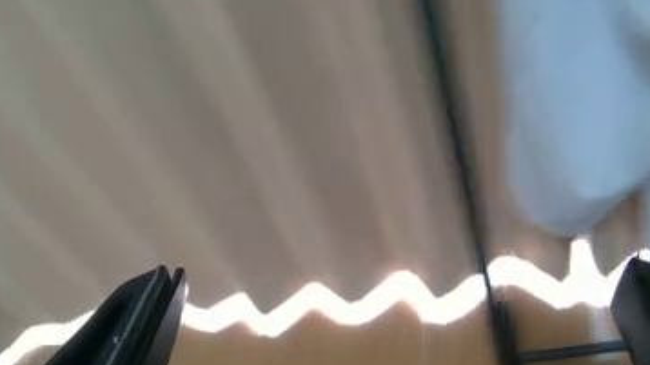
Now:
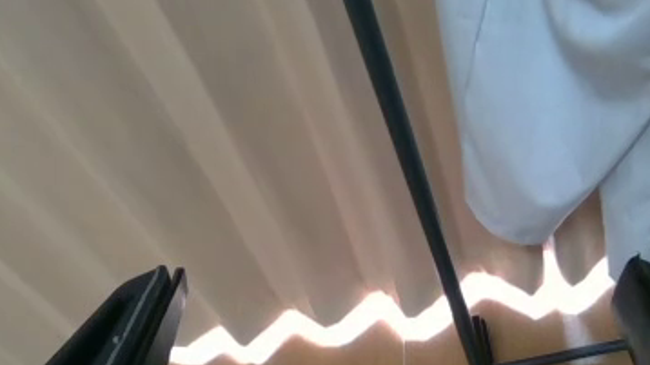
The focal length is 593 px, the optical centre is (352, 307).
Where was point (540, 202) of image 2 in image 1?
[582, 193]
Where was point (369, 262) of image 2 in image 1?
[397, 239]
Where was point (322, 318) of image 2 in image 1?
[345, 293]
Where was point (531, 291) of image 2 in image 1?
[560, 280]
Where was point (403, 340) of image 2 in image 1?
[424, 322]
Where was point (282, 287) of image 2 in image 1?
[305, 260]
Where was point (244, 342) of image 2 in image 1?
[264, 310]
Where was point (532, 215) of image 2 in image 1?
[573, 205]
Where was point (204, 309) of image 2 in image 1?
[225, 275]
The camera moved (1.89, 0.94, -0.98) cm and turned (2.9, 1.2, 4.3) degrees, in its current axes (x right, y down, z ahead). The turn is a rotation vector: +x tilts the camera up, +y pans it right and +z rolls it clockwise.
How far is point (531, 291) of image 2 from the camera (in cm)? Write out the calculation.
Same point in image 1: (560, 280)
Lens distortion: small
Without the rotation = (560, 280) rotated by (-2.9, -1.2, -4.3) degrees = (544, 295)
Disparity in x = 544 - 531 = 13 px
Pixels from centre = 544 - 352 = 192 px
Depth = (focal length × move right - pixels from centre × move ahead) / disparity = (593 × 1.89 - 192 × (-0.98)) / 13 = (1120.77 - (-188.16)) / 13 = 1308.93 / 13 = 100.7 cm
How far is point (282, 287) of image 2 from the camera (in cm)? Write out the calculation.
Same point in image 1: (305, 260)
Lens distortion: small
Without the rotation = (305, 260) rotated by (-2.9, -1.2, -4.3) degrees = (290, 294)
Disparity in x = 290 - 282 = 8 px, too small to triangulate
Depth by eye ≈ 104.1 cm
